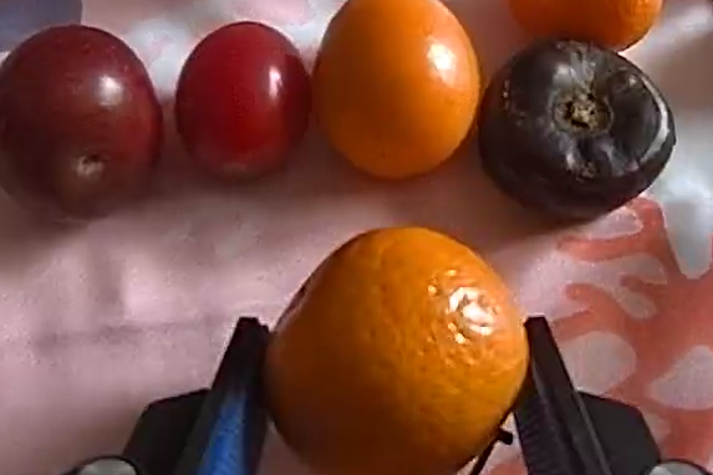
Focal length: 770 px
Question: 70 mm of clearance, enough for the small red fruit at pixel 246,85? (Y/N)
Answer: Y.

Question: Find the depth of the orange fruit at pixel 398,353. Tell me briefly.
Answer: The camera is separated from the orange fruit at pixel 398,353 by 96 mm.

